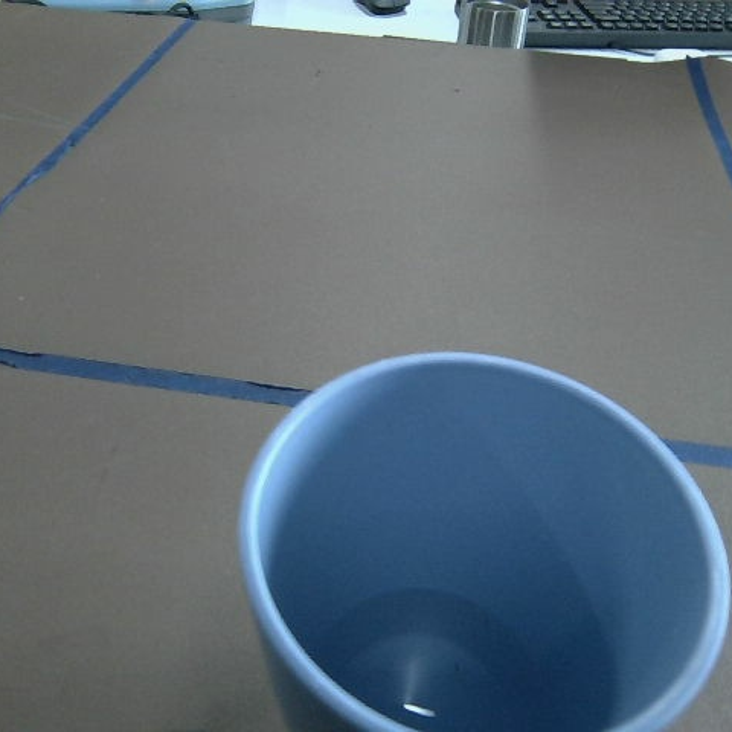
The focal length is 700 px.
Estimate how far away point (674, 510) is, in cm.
12.5
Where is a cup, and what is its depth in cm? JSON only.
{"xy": [479, 548], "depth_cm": 17.7}
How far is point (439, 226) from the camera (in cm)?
37.6
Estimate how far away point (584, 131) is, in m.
0.465
